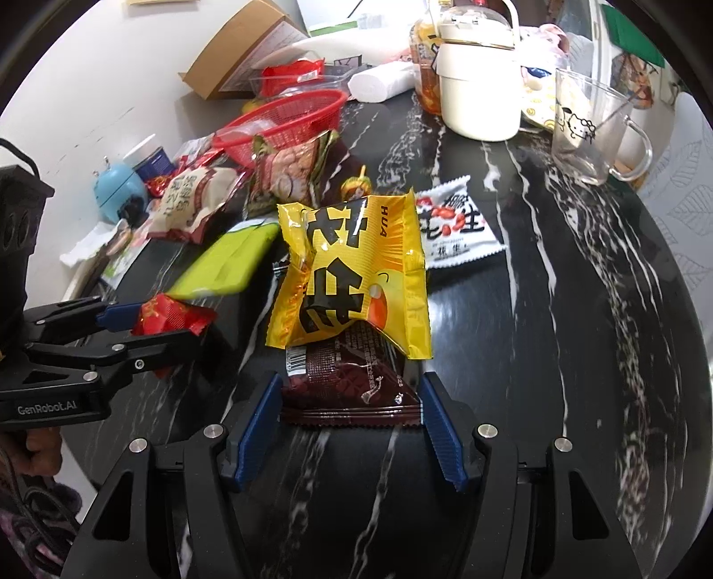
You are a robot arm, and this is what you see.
The picture puts the spot at pixel 522,265 at a depth of 151 millimeters.
Compared with the spot at pixel 298,423, the spot at pixel 173,156 is farther from the lens by 311 millimeters.
Out of the spot at pixel 126,224 and the spot at pixel 563,189, closest to the camera is the spot at pixel 563,189.
The camera is separated from the spot at pixel 207,121 by 498 millimeters.
The spot at pixel 464,343 sits 134 millimeters from the camera.
